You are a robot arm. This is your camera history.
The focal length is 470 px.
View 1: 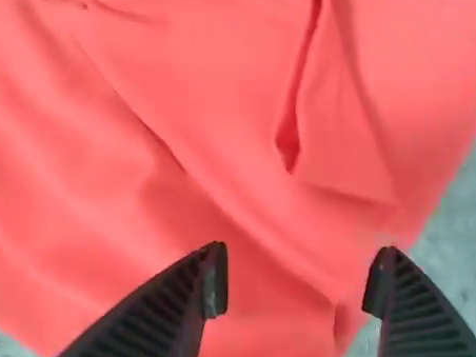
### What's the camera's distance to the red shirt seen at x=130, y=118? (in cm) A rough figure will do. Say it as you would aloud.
seventeen centimetres

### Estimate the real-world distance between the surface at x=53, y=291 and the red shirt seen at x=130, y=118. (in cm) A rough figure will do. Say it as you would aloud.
eight centimetres

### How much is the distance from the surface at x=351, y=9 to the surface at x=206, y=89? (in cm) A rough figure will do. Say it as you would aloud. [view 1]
five centimetres

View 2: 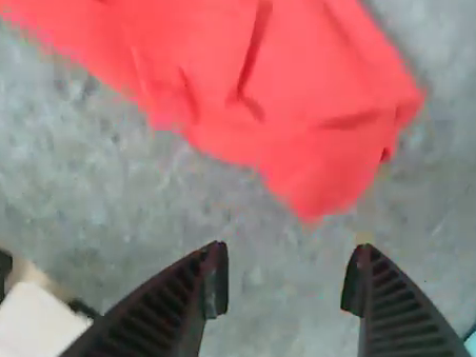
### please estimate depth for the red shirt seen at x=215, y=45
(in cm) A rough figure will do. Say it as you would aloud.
twenty-one centimetres

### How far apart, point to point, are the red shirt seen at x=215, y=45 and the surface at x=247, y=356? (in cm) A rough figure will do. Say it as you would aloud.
seventeen centimetres

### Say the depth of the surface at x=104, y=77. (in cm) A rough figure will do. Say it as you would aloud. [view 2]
twenty-two centimetres

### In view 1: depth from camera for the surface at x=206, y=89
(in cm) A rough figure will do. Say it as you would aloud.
sixteen centimetres

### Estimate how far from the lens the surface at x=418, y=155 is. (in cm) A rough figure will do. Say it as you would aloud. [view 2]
twenty-four centimetres

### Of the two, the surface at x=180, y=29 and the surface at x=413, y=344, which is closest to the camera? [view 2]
the surface at x=413, y=344

